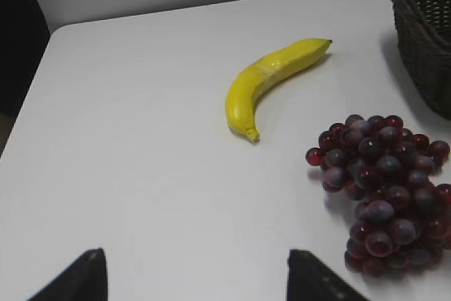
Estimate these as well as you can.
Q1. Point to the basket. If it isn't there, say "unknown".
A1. column 426, row 43

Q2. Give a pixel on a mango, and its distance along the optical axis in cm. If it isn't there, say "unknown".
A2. unknown

